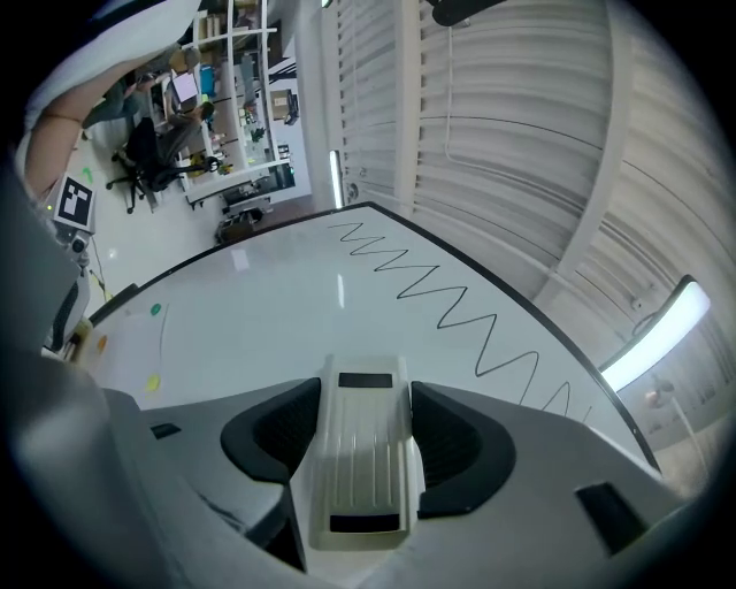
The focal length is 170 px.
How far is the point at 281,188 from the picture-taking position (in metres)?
7.018

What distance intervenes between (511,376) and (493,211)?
1561mm

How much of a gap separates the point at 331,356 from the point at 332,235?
23.6cm

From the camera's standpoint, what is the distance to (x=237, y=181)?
279.5 cm

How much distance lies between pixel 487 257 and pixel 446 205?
62.8cm

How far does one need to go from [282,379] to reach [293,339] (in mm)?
33

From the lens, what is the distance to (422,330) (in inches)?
5.63

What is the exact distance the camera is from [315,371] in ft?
0.404

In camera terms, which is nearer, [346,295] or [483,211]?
[346,295]

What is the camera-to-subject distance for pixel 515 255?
3.674 ft

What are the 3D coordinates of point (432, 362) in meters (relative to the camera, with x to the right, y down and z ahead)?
(0.053, 0.056, 0.128)

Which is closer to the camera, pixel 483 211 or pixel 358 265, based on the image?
pixel 358 265

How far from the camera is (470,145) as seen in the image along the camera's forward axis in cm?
101.7

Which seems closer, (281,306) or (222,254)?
(281,306)

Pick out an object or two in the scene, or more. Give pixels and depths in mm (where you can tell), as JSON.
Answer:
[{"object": "cream eraser", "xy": [366, 459]}, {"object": "whiteboard", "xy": [276, 310], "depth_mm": 154}]

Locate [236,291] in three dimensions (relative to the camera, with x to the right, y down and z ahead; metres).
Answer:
(-0.178, -0.001, 0.206)

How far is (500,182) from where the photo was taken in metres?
0.988

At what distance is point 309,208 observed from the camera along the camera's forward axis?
611.6 centimetres
